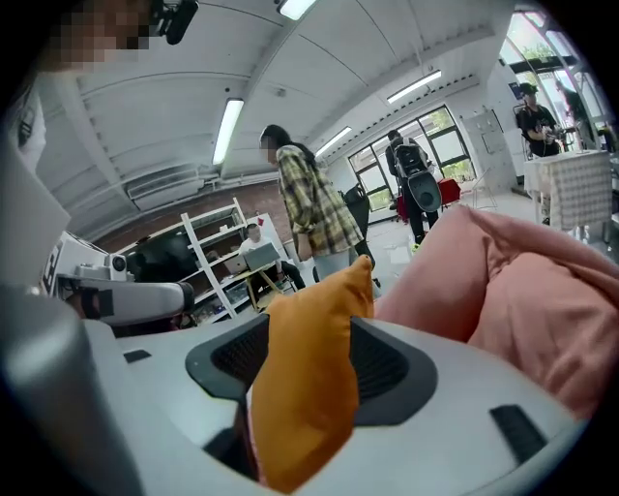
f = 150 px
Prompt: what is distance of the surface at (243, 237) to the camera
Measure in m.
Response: ~3.218 meters.

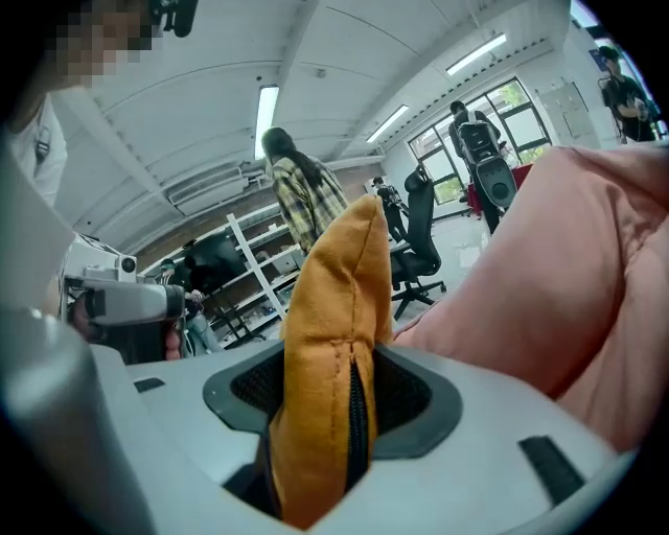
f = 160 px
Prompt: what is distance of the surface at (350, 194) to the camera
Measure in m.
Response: ~4.143 meters.

